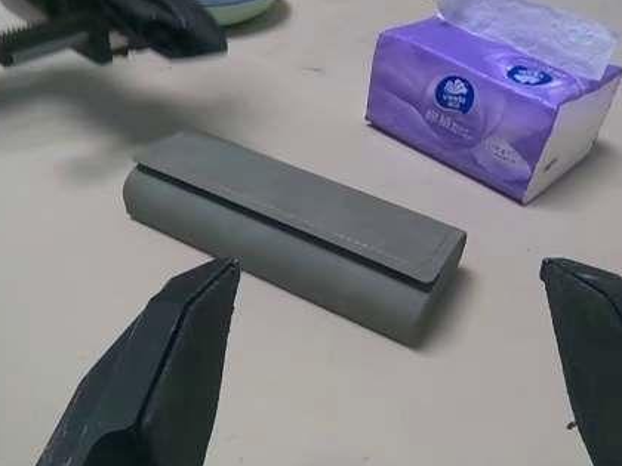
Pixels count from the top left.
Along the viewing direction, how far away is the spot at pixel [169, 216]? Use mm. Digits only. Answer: 270
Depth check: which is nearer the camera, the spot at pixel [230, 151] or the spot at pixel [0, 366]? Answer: spot at pixel [0, 366]
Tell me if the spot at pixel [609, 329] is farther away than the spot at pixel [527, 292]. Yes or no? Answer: no
